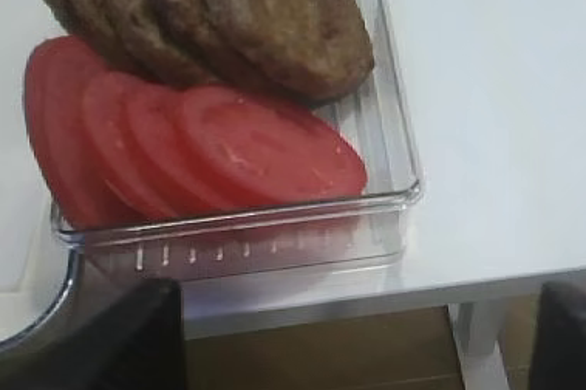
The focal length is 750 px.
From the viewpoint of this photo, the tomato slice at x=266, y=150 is 29.9 cm away.
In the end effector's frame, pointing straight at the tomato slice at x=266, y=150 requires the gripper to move down.
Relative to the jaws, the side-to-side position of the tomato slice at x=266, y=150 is 3.6 cm left.
